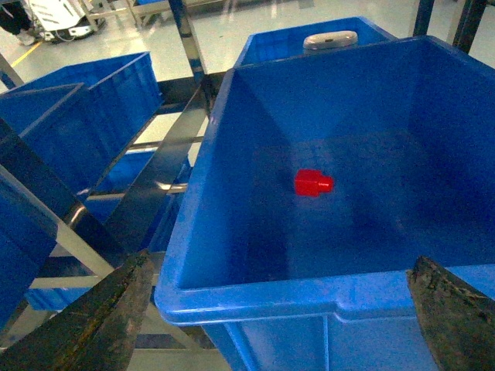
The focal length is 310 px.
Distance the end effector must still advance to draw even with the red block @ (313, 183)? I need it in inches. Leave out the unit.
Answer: 14.2
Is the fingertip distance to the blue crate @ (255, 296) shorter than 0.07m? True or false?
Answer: false
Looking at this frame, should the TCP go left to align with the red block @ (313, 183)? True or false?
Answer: false
